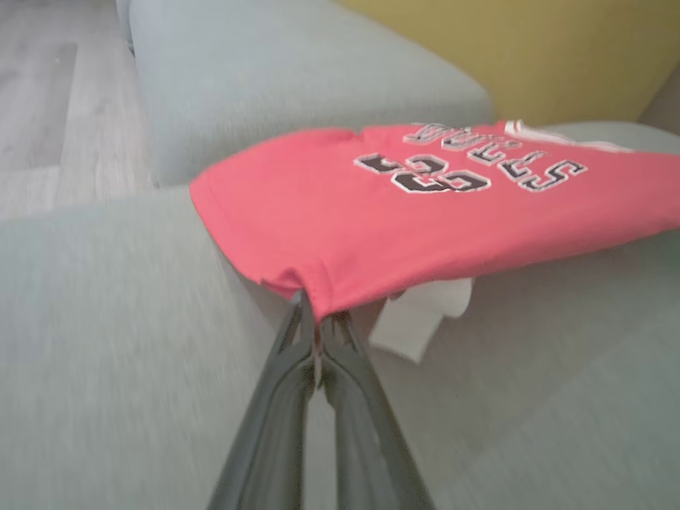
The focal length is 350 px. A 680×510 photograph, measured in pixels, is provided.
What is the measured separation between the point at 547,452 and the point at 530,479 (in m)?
0.016

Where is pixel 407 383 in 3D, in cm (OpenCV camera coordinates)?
(3.2, 6.2, 16.6)

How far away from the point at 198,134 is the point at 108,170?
64.4cm

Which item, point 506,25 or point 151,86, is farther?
point 506,25

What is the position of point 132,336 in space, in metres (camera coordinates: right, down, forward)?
(-0.106, 0.041, 0.168)

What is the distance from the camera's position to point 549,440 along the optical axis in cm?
15.5

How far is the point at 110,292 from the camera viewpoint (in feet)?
0.609

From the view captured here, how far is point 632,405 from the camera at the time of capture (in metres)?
0.173

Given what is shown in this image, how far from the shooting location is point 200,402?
0.485ft

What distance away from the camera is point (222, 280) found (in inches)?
7.88

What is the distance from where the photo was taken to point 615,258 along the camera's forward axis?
25.3 centimetres

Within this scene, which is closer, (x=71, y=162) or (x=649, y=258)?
(x=649, y=258)

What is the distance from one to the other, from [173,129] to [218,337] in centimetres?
40.1

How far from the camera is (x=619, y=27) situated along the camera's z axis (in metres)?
0.541

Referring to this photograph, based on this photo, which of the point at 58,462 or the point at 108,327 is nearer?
the point at 58,462

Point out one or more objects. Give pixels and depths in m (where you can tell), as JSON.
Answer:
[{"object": "yellow cushion", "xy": [535, 49], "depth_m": 0.606}, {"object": "garment", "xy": [428, 212]}]

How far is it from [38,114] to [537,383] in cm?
153.4

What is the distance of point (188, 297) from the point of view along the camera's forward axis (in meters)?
0.189
